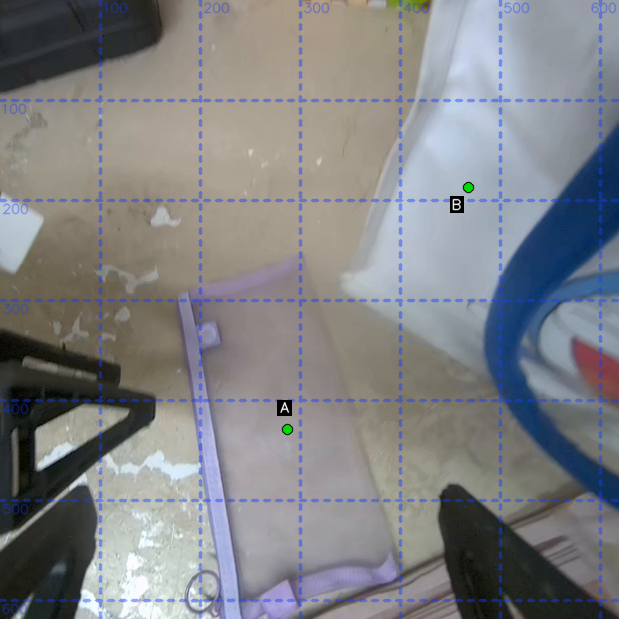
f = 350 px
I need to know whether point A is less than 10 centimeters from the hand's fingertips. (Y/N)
N
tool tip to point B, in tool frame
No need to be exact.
Right by 8 centimeters, up by 6 centimeters, forward by 9 centimeters
